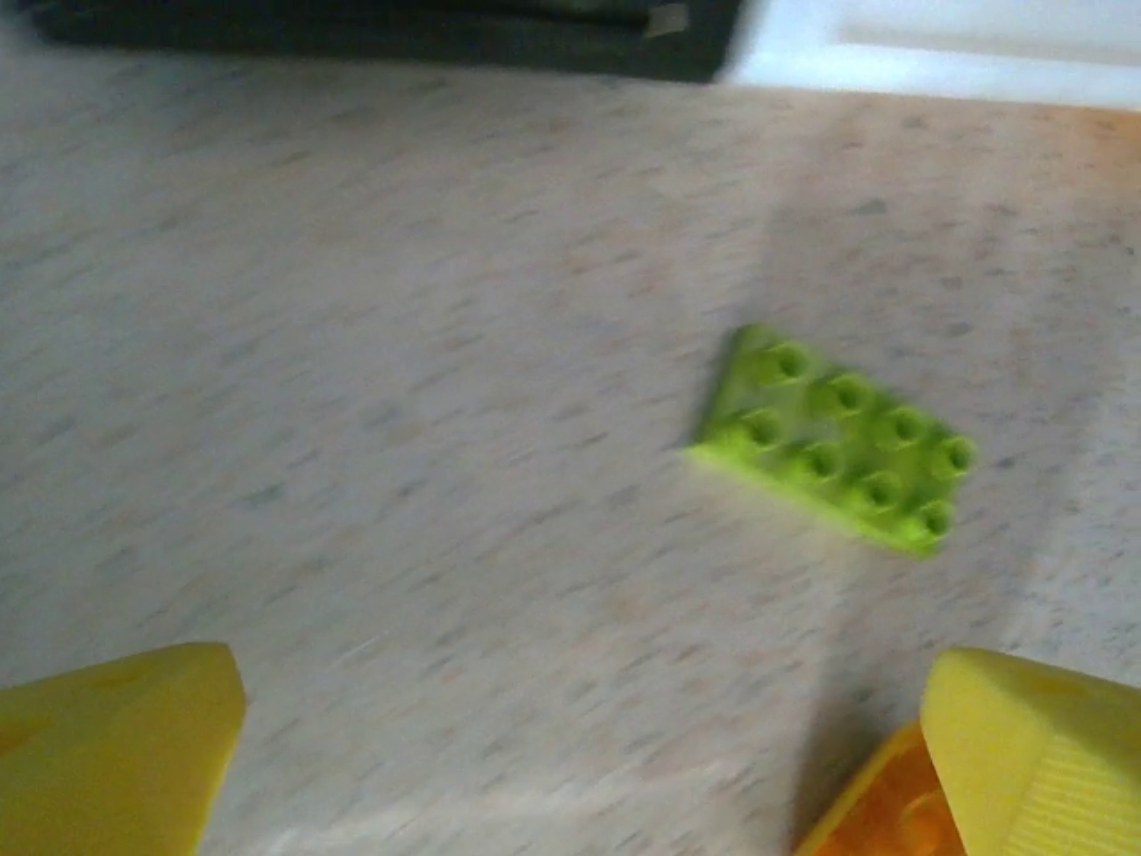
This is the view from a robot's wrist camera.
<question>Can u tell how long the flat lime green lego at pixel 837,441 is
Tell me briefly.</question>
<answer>Around 6.4 cm, longest side.</answer>
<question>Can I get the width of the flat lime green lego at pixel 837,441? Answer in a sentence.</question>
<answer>It measures about 3.3 cm.</answer>
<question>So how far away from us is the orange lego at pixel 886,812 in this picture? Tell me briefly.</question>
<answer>Maybe 15.2 cm.</answer>
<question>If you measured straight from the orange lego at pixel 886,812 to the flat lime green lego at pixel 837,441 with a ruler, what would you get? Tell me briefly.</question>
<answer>About 8.3 cm apart.</answer>
